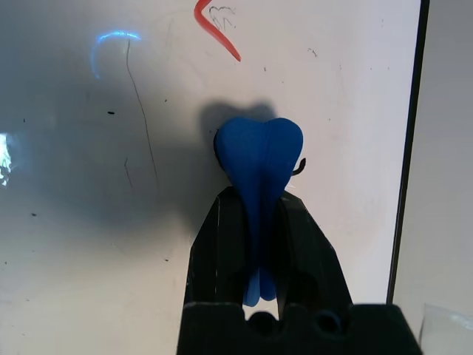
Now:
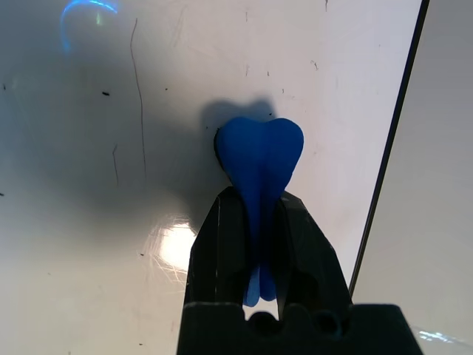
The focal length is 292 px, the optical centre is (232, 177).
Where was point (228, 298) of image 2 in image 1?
on the gripper
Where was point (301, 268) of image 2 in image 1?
on the gripper
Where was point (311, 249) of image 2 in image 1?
on the gripper
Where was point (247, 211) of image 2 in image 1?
on the gripper
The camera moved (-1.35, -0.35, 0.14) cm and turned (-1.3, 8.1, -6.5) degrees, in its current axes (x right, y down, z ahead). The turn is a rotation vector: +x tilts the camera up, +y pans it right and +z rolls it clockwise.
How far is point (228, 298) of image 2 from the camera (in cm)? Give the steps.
Match in image 1: it moves with the camera, so can't triangulate
Estimated depth: about 7.1 cm
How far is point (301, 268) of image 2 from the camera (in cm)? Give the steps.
Match in image 1: it moves with the camera, so can't triangulate
Estimated depth: about 7.8 cm
